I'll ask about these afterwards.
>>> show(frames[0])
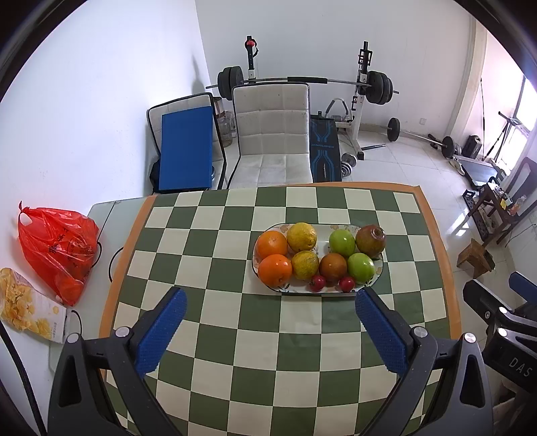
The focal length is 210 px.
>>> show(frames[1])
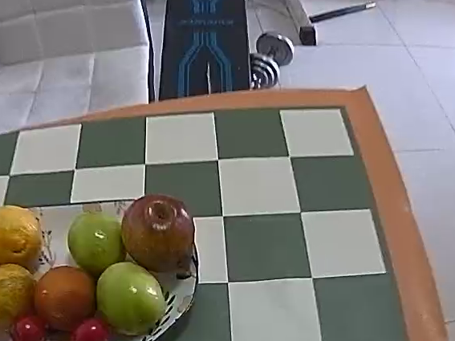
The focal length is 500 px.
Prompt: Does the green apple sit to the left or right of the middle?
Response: Left.

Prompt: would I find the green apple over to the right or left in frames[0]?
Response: Right.

